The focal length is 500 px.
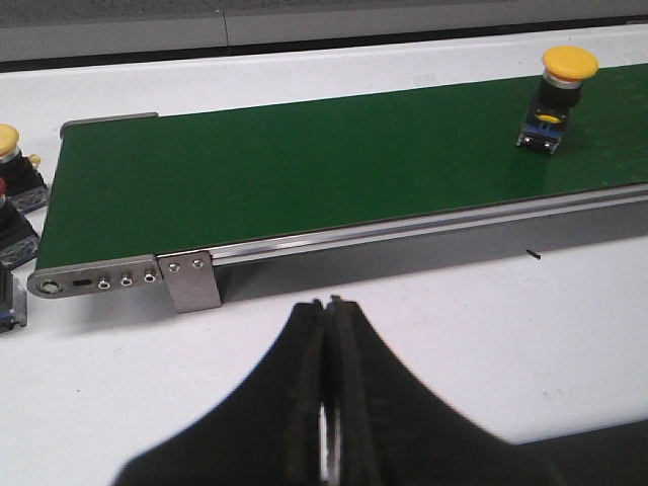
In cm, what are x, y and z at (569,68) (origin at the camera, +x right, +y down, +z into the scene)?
(17.0, -10.6, 34.8)

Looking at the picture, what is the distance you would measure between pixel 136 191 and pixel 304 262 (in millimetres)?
142

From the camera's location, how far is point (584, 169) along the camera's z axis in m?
0.390

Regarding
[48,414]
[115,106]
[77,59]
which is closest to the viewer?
[48,414]

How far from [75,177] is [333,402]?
343 millimetres

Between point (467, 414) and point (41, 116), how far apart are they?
501 millimetres

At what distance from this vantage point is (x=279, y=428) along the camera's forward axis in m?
0.068

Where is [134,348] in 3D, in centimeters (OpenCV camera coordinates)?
(-13.7, 9.2, 36.0)

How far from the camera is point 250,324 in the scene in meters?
0.375

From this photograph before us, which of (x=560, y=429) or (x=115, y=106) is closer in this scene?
(x=560, y=429)

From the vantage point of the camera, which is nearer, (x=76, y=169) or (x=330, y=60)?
(x=76, y=169)

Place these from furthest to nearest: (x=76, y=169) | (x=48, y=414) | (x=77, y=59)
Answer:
(x=77, y=59), (x=76, y=169), (x=48, y=414)

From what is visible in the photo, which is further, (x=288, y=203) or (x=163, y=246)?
(x=288, y=203)

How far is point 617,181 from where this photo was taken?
38.1cm

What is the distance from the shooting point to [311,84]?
58.1 centimetres

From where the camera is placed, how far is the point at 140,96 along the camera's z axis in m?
0.556

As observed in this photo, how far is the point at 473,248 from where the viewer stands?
0.426 metres

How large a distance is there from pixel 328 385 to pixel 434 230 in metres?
0.279

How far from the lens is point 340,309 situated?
0.367ft

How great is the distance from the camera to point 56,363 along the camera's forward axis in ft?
1.153

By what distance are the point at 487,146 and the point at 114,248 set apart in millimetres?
293

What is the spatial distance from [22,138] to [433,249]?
42.1cm

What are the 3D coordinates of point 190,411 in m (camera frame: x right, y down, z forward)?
(-0.089, 0.127, 0.332)
